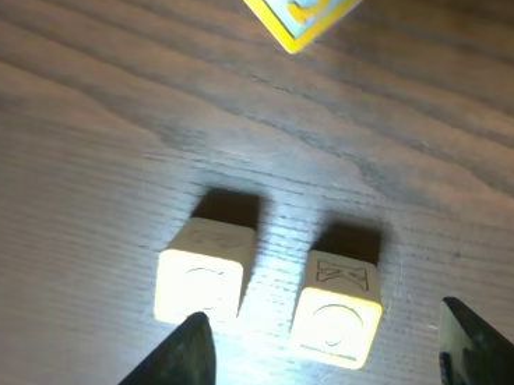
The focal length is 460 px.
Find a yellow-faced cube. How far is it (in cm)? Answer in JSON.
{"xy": [340, 303], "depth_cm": 16.2}
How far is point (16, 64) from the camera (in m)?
0.174
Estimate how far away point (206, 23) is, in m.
0.166
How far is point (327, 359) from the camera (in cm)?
16.9
